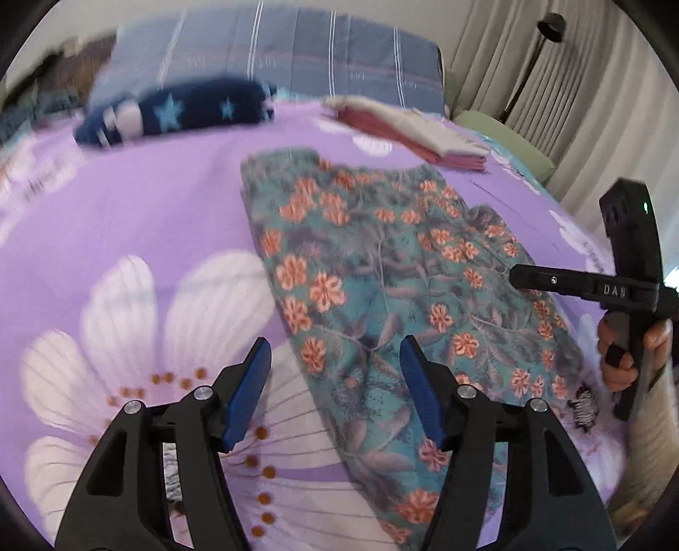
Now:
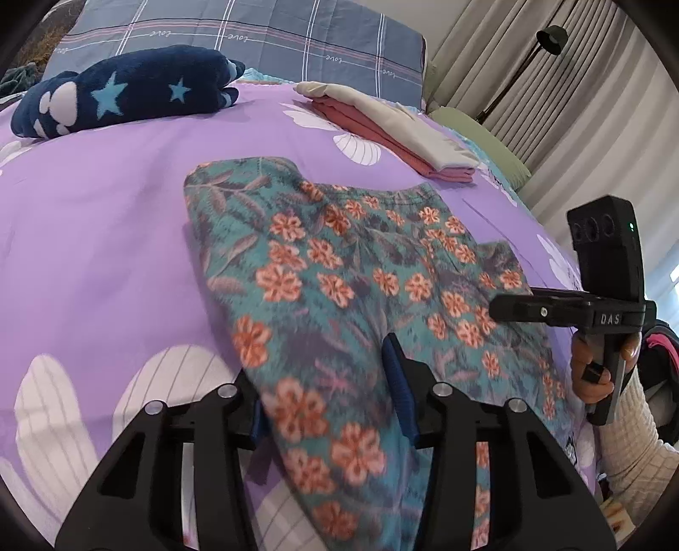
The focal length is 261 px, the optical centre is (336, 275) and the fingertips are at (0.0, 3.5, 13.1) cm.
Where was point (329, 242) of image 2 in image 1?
[338, 193]
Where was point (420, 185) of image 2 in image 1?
[421, 165]
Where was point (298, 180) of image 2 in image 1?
[317, 158]
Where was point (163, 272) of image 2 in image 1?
[225, 215]
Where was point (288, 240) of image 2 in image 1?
[306, 192]
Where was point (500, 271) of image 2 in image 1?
[485, 227]
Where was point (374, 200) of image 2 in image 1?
[380, 175]
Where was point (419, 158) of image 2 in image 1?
[428, 149]
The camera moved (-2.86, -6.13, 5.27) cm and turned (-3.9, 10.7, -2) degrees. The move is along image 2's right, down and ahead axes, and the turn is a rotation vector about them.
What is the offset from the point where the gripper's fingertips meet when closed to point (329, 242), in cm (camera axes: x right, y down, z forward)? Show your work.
In image 1: (338, 193)
Lens distortion: small
With the camera's turn undone = (338, 193) rotated by (3.9, -10.7, 2) degrees = (292, 171)
Parallax in y = 171 - 242 = -71 px
Pixels from centre = 171 - 275 = -104 px
Depth = (focal length * move down - pixels from centre * move ahead) / parallax = (261 * (-6.13) - (-104) * 5.27) / (-71) = (-1599.93 - (-548.08)) / (-71) = -1051.85 / (-71) = 14.8 cm
Right of the camera = (x - centre x) * depth / focal length = (329 - 336) * 14.8 / 261 = -0.4 cm
Down from the camera = (y - centre y) * depth / focal length = (242 - 275) * 14.8 / 261 = -1.9 cm
Offset = (right, down, depth) - fingertips = (-0.4, -1.9, 14.8) - (0.0, 3.5, 13.1) = (-0.4, -5.4, 1.7) cm
Between the fingers? no
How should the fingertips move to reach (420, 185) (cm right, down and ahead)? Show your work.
In image 1: (421, 165)
Lens distortion: too large to triangulate
Depth: about 23.4 cm
Right of the camera: about 8.1 cm
Down from the camera: about -8.7 cm
Offset = (right, down, depth) - fingertips = (8.1, -8.7, 23.4) - (0.0, 3.5, 13.1) = (8.1, -12.2, 10.3) cm
Between the fingers? no
